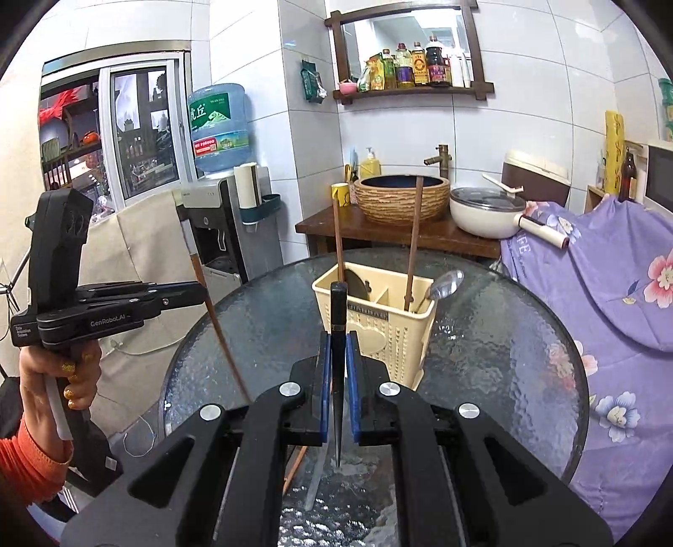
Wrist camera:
What is the Euclidean distance between the point at 239,284 and the point at 172,255?
[A] 182 mm [B] 378 mm
B
Now determine: the point at 146,348 or the point at 205,378, which is farther from the camera?
[A] the point at 205,378 [B] the point at 146,348
B
Estimate the distance from the camera to the point at 382,122.
[A] 1677 mm [B] 729 mm [C] 1106 mm [D] 2545 mm
C
Can you measure the point at 382,122 to the point at 146,348?
[A] 1590 mm [B] 810 mm
A
How much distance separates the camera from the point at 320,234?
[A] 2645 mm [B] 4258 mm [C] 1020 mm [D] 1643 mm
C
